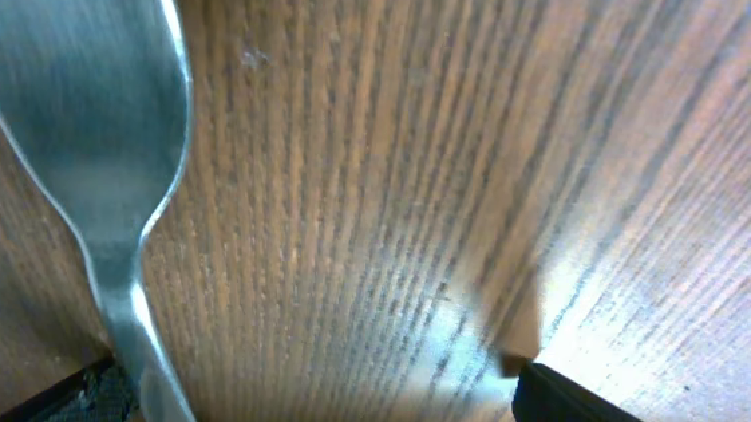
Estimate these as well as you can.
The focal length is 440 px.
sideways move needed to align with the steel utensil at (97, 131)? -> left: 30 millimetres
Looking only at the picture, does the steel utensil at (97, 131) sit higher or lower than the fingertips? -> higher
